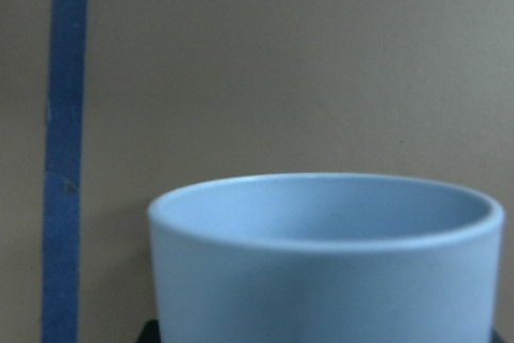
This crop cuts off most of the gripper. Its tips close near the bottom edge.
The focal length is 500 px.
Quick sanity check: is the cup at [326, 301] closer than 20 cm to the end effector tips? yes
